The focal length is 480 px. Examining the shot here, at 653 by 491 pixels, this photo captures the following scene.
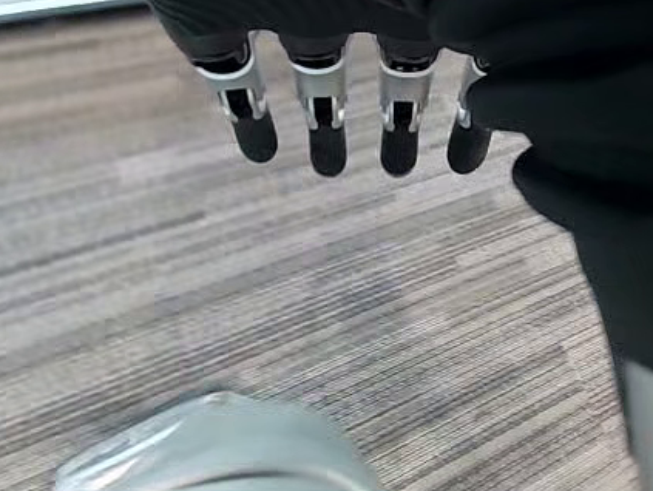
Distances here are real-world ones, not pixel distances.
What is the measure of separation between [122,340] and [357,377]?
0.807ft

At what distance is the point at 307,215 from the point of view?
593 millimetres

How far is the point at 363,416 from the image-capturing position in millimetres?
520

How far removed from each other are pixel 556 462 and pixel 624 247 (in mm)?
571

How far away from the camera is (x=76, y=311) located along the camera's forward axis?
0.535m

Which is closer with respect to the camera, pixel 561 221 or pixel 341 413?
pixel 561 221

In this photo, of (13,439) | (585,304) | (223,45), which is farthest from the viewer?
(585,304)

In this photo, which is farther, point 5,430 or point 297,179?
point 297,179

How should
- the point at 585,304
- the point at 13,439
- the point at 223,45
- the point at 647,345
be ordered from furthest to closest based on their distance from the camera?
the point at 585,304 → the point at 13,439 → the point at 223,45 → the point at 647,345

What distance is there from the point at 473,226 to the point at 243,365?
32.7cm

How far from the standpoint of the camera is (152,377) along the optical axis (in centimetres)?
51.9

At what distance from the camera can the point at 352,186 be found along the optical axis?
0.612m

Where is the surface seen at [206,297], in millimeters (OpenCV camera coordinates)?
(-129, 57, 551)

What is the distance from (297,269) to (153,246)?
158 mm

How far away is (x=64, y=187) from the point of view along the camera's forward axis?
57.4 centimetres

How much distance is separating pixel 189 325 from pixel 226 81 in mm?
438

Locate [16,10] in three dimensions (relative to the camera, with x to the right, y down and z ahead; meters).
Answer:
(-0.347, -0.267, 0.596)

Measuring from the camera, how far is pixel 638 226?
0.052 m

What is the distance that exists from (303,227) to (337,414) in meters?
0.217

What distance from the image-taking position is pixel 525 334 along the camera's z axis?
0.567m

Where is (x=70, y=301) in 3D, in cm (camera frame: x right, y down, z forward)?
(-26.0, 5.8, 53.7)

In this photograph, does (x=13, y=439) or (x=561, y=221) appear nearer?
(x=561, y=221)

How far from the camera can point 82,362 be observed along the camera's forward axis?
1.703ft
